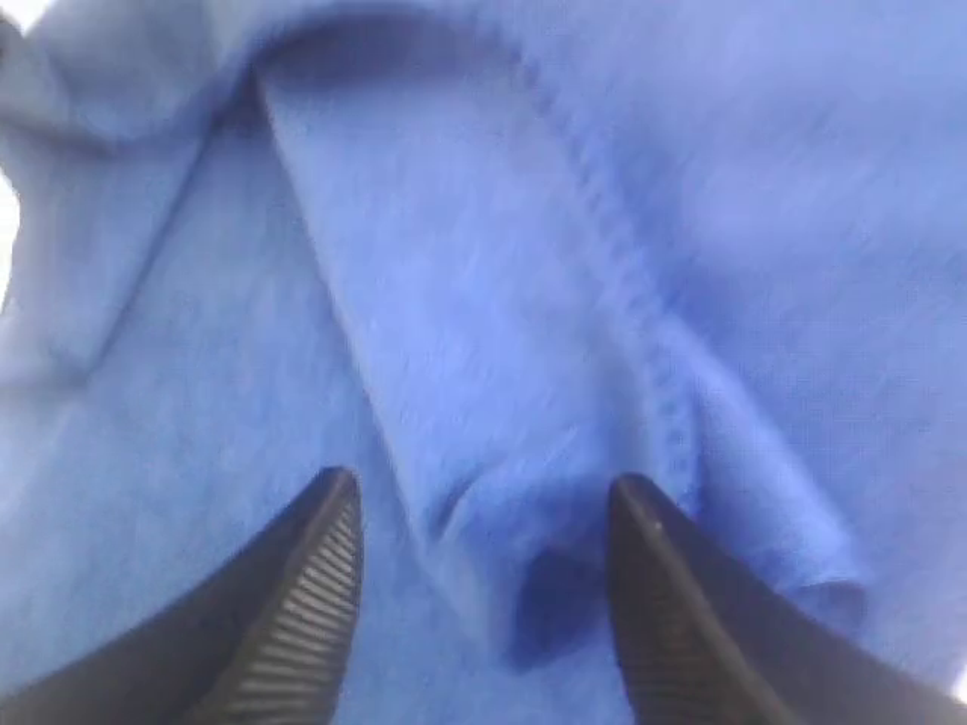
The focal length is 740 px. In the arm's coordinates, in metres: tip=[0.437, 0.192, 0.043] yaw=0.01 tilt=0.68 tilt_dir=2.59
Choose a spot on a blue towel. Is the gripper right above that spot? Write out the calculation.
Blue towel: pixel (491, 257)
Spot straight below the gripper: (546, 501)
Error right in the image ≈ -0.019 m
Error up in the image ≈ 0.047 m
Image right, in the arm's axes = (cos(yaw), sin(yaw)) = (cos(0.01), sin(0.01)) = (1.000, 0.010)
Image up, in the arm's axes = (-sin(yaw), cos(yaw)) = (-0.010, 1.000)
Move = error right × image right + error up × image up = -0.019 × (1.000, 0.010) + 0.047 × (-0.010, 1.000) = (-0.019, 0.047) m
Goal = tip + move = (0.437, 0.192) + (-0.019, 0.047) = (0.418, 0.239) m
Length of the move = √((-0.019)² + 0.047²) = 0.051 m
Lined up (within 0.02 m)? 0.051 ≥ 0.02, so no
